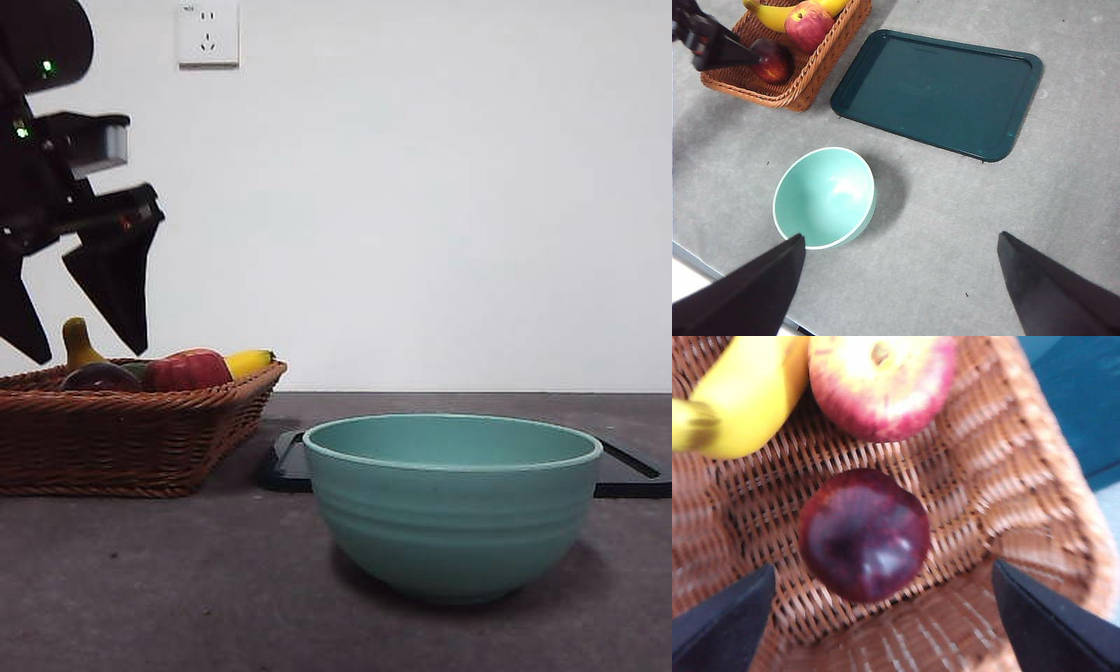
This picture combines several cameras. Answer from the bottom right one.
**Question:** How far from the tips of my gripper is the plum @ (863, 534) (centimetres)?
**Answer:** Approximately 2.0 centimetres

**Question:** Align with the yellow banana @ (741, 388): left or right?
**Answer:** Left

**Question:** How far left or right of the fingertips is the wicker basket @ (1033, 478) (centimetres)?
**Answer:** Right 7.1 centimetres

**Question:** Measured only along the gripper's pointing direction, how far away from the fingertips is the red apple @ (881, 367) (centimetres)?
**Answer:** Approximately 5.2 centimetres

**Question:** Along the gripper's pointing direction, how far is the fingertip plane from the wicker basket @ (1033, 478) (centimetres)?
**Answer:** Approximately 5.5 centimetres

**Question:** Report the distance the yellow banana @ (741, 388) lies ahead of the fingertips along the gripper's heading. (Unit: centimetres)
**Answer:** Approximately 4.4 centimetres

